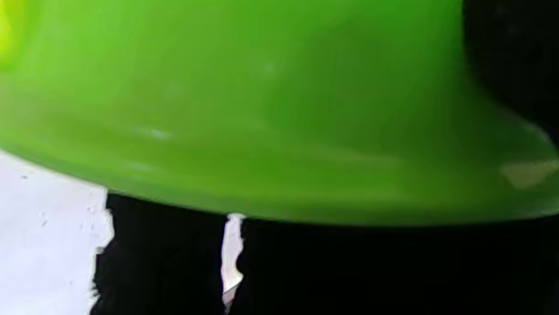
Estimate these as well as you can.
The distance between the lens and the spot at (x=414, y=199) is 0.085 m.
The estimated depth of the spot at (x=155, y=124) from the camera is 0.093 m.
distance from the spot at (x=558, y=181) to the spot at (x=324, y=176) is roughly 0.044 m
The z-distance from the camera to the spot at (x=324, y=176) is 0.087 m.
The distance from the camera to the spot at (x=274, y=143) is 0.089 m.
